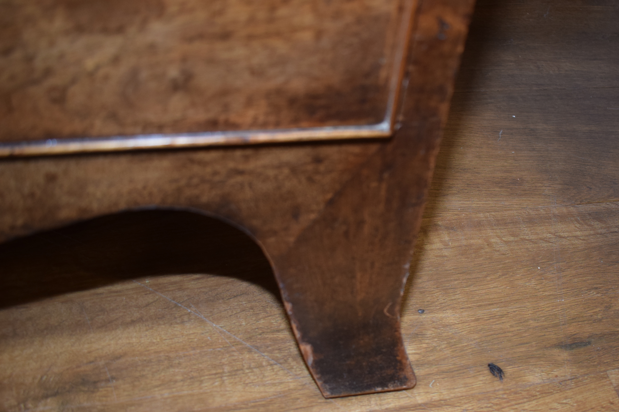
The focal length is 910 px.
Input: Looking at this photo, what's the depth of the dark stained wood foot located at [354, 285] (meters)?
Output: 0.523 m
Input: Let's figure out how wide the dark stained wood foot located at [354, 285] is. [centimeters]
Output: 7.2 cm
